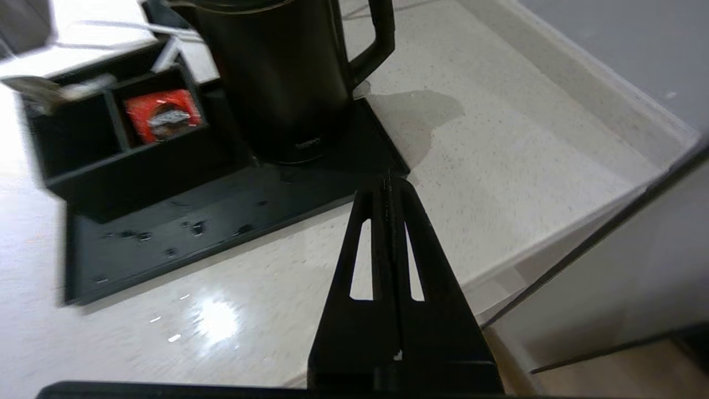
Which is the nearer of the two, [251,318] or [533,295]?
[251,318]

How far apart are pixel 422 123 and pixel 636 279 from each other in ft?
1.300

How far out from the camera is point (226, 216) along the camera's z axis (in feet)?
1.227

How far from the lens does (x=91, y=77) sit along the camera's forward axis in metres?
0.377

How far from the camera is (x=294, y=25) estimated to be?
0.909 ft

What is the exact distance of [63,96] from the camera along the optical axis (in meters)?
0.357

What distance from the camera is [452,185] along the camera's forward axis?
0.386 metres

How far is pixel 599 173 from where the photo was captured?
15.10 inches

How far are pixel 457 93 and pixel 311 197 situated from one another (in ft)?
0.771

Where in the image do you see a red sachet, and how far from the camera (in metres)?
(163, 113), 0.385 metres

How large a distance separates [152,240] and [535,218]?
392 millimetres

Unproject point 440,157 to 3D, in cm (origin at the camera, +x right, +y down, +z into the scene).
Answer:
(9.6, -5.1, 40.6)

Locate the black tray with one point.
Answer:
(165,243)

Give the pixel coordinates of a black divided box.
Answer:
[99, 160]

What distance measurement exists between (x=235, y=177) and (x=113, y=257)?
14.4 centimetres

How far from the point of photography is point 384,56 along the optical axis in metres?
0.384

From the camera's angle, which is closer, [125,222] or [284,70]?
[284,70]

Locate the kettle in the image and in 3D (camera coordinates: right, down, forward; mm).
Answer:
(277, 77), at (-68, -109, 309)

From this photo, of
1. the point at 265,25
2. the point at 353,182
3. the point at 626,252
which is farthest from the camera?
the point at 626,252

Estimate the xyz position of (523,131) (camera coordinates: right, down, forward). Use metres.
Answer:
(0.198, -0.084, 0.420)

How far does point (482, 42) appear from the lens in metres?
0.506
